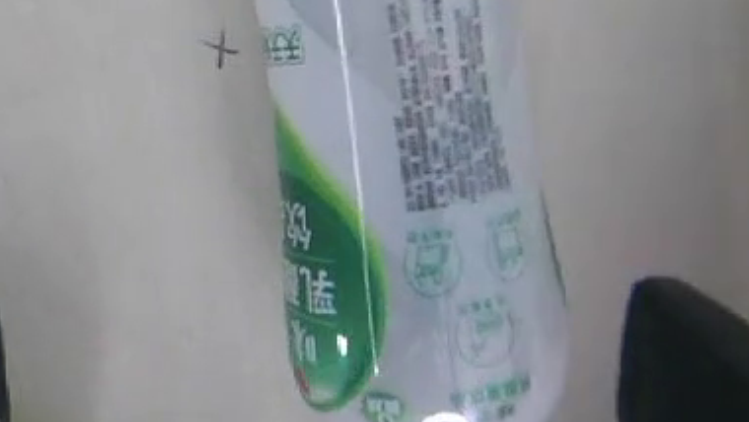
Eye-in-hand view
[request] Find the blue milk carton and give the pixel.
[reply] I can't answer that: there isn't a blue milk carton in the photo.
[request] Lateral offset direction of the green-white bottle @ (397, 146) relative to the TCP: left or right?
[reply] Right
